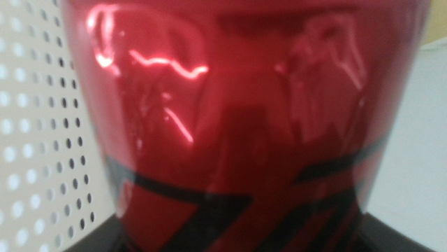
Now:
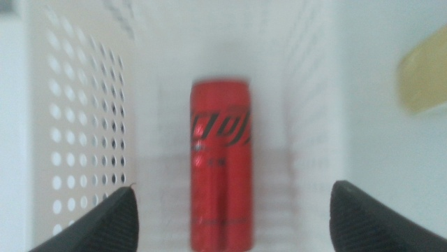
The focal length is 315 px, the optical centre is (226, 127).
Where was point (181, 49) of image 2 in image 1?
out of view
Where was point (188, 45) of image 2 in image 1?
out of view
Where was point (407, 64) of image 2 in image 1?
out of view
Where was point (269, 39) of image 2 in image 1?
out of view
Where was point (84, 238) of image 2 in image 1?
on the gripper
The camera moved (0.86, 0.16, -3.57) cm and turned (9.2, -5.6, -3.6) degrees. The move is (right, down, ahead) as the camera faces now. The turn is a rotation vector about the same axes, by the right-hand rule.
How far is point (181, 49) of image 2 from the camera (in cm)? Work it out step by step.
Match in image 1: out of view, so can't triangulate
Depth ~ 30.6 cm
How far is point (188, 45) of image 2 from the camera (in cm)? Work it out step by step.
Match in image 1: out of view, so can't triangulate
Depth ~ 30.5 cm
